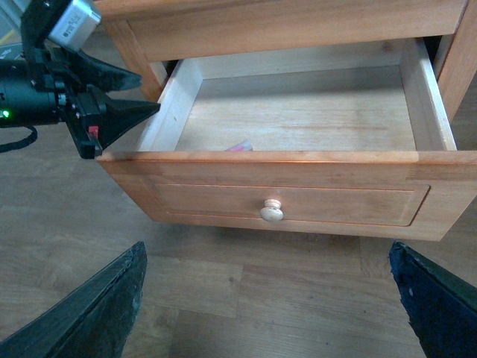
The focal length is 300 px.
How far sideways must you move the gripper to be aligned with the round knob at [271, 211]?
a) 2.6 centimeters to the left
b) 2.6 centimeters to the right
b) 2.6 centimeters to the right
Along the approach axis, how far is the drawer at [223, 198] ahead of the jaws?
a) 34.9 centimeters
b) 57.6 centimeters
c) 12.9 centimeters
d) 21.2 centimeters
d) 21.2 centimeters
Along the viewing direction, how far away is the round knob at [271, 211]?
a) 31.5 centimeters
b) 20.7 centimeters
a) 31.5 centimeters
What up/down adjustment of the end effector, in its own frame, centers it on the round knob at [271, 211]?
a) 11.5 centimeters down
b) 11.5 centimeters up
a) 11.5 centimeters down
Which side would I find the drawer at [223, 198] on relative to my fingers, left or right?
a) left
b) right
a) left
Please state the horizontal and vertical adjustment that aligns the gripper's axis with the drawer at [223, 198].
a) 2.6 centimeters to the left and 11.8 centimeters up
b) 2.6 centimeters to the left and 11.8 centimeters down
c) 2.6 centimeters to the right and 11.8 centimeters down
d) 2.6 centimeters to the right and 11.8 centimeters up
b) 2.6 centimeters to the left and 11.8 centimeters down
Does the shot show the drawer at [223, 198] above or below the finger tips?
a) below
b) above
b) above
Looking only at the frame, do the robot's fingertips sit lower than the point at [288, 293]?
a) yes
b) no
b) no
